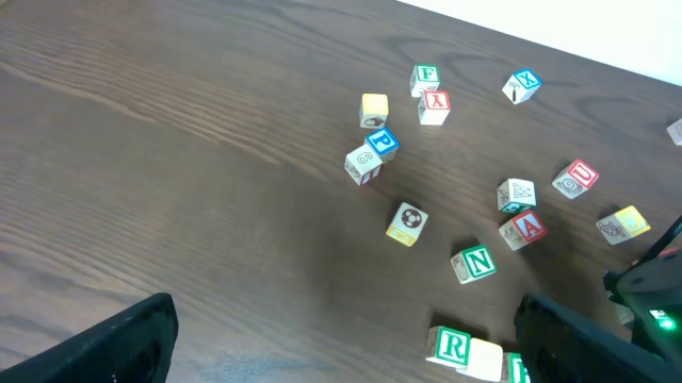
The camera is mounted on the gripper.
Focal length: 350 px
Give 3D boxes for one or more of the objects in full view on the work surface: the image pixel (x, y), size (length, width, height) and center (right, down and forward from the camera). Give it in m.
- wooden letter block: [447, 346], [0.033, 0.030, 0.030], [0.097, 0.146, 0.319] m
- wooden letter block: [472, 264], [0.032, 0.030, 0.031], [0.134, 0.077, 0.355] m
- wooden letter block: [408, 222], [0.033, 0.030, 0.031], [0.068, 0.037, 0.368] m
- wooden letter block: [525, 228], [0.032, 0.030, 0.031], [0.197, 0.044, 0.376] m
- wooden letter block: [514, 196], [0.032, 0.031, 0.031], [0.198, 0.008, 0.393] m
- wooden letter block: [362, 164], [0.034, 0.031, 0.031], [0.024, -0.027, 0.395] m
- wooden letter block: [579, 177], [0.034, 0.031, 0.031], [0.280, -0.014, 0.411] m
- wooden letter block: [434, 107], [0.032, 0.030, 0.031], [0.116, -0.105, 0.440] m
- wooden letter block: [423, 77], [0.034, 0.032, 0.032], [0.108, -0.143, 0.458] m

